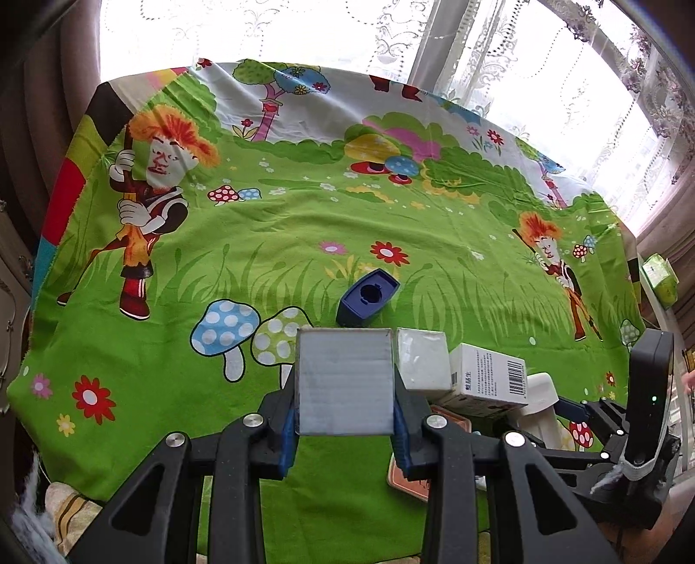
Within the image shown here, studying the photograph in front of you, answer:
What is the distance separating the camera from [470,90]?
0.38m

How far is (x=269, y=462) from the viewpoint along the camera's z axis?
0.209 ft

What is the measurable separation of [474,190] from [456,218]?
0.11 meters

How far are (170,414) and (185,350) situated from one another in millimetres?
46

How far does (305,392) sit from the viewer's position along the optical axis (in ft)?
0.29

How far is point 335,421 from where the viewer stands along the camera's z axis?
3.31 inches

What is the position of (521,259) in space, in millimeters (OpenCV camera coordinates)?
(266, -61, 333)

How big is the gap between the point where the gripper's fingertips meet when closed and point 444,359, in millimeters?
80

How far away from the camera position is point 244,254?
0.23 meters

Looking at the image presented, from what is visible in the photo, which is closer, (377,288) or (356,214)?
(377,288)

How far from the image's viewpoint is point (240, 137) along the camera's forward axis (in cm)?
30.0

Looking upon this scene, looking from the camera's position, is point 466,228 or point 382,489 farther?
point 466,228

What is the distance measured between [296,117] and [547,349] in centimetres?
47.3

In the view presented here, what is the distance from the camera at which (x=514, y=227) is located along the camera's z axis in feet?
1.23

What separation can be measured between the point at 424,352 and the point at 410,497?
10.3 centimetres

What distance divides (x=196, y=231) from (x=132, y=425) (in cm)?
17.9

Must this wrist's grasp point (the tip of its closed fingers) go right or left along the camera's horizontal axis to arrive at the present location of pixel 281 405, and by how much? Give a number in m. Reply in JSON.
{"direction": "left", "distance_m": 0.021}

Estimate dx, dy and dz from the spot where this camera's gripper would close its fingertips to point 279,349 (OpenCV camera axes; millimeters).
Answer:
(-44, 0, 53)

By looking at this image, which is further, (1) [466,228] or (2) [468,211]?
(2) [468,211]

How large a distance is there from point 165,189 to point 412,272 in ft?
0.91

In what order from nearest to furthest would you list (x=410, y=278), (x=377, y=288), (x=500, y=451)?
1. (x=500, y=451)
2. (x=377, y=288)
3. (x=410, y=278)

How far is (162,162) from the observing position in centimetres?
21.0

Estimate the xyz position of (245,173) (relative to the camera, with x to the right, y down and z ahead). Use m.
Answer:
(-0.122, -0.160, 0.295)

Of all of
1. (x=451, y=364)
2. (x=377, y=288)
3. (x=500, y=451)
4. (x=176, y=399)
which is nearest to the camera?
(x=500, y=451)

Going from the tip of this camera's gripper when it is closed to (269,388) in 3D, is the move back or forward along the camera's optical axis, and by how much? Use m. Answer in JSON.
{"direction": "forward", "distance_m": 0.036}

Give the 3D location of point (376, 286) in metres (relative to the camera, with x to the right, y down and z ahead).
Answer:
(0.026, -0.010, 0.207)

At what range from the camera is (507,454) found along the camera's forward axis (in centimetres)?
5.6
